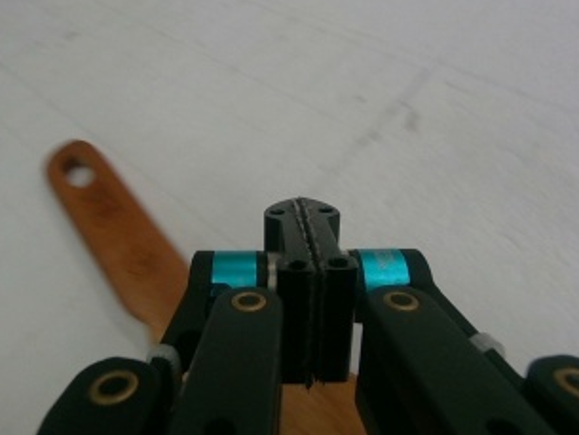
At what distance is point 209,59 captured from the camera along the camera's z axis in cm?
20.5

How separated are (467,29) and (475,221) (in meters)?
0.109

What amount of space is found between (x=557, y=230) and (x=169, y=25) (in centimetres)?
20.8

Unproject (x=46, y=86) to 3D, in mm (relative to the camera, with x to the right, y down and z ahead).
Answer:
(-127, -68, 205)

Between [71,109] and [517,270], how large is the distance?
7.85 inches

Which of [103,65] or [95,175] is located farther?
[103,65]

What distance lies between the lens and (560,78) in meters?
0.180

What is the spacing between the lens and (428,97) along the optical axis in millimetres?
179

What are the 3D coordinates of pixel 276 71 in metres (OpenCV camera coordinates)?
(-0.007, -0.069, 0.196)

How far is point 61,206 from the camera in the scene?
16.3 centimetres

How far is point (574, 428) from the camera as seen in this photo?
0.165 feet

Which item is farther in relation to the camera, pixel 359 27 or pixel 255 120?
pixel 359 27

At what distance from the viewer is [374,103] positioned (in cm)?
17.9

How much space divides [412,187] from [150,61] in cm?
14.6

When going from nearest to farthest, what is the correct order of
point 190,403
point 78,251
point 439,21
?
point 190,403 → point 78,251 → point 439,21

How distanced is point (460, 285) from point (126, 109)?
0.160 meters

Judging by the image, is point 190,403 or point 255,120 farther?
point 255,120

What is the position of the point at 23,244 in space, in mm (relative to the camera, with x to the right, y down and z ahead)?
(-105, 11, 155)

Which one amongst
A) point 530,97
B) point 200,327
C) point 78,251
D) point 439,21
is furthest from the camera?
point 439,21

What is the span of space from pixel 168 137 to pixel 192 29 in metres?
0.081

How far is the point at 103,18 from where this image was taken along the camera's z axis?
236 mm

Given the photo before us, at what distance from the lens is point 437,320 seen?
0.063 metres

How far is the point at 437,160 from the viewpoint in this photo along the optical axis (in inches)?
6.32
